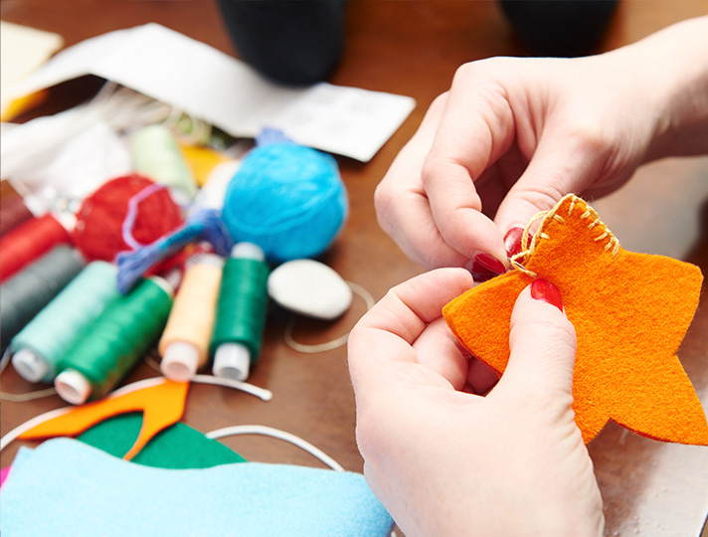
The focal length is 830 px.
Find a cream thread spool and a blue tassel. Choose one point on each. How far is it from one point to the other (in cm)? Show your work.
Cream thread spool: pixel (191, 320), depth ~ 37.2 cm
Blue tassel: pixel (173, 245), depth ~ 39.4 cm
Gap in the image plane ~ 3.7 cm
Depth gap = 39.4 - 37.2 = 2.2 cm
Total distance = sqrt(gap in the image plane**2 + depth gap**2) = sqrt(3.7**2 + 2.2**2) = 4.3 cm
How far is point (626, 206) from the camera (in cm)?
36.9
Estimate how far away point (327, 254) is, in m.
0.402
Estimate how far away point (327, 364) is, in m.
0.358
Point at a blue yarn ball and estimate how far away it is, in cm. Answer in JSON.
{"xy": [285, 201], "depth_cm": 38.9}
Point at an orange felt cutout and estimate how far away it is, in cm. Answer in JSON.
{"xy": [604, 322], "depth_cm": 27.8}
